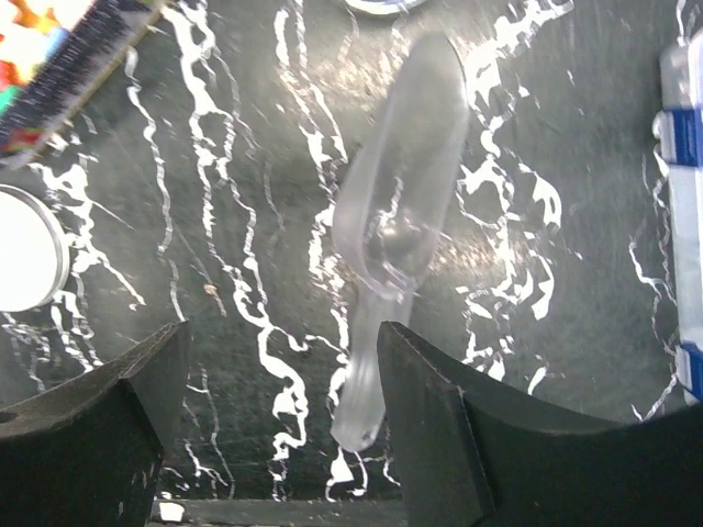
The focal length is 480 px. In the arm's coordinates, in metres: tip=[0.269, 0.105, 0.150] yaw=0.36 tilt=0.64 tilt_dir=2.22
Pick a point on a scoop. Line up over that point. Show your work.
Scoop: pixel (397, 189)
Going straight down, the gripper lands at: (331, 241)
Offset right in the image ≈ 0.035 m
Offset up in the image ≈ 0.031 m
Image right, in the arm's axes = (cos(yaw), sin(yaw)) = (cos(0.36), sin(0.36)) = (0.936, 0.352)
Image up, in the arm's axes = (-sin(yaw), cos(yaw)) = (-0.352, 0.936)
Move = offset right × image right + offset up × image up = 0.035 × (0.936, 0.352) + 0.031 × (-0.352, 0.936) = (0.022, 0.041) m
New position = tip + move = (0.269, 0.105) + (0.022, 0.041) = (0.291, 0.146) m
Length of the move = √(0.022² + 0.041²) = 0.047 m
Lined up to begin with (within 0.02 m)? 0.047 ≥ 0.02, so no
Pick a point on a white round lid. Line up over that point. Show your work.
White round lid: pixel (6, 246)
Going straight down, the gripper lands at: (331, 241)
Offset right in the image ≈ -0.209 m
Offset up in the image ≈ -0.008 m
Image right, in the arm's axes = (cos(yaw), sin(yaw)) = (cos(0.36), sin(0.36)) = (0.936, 0.352)
Image up, in the arm's axes = (-sin(yaw), cos(yaw)) = (-0.352, 0.936)
Move = offset right × image right + offset up × image up = -0.209 × (0.936, 0.352) + (-0.008) × (-0.352, 0.936) = (-0.193, -0.081) m
New position = tip + move = (0.269, 0.105) + (-0.193, -0.081) = (0.076, 0.024) m
Length of the move = √((-0.193)² + (-0.081)²) = 0.209 m
Lined up to begin with (within 0.02 m)? 0.209 ≥ 0.02, so no
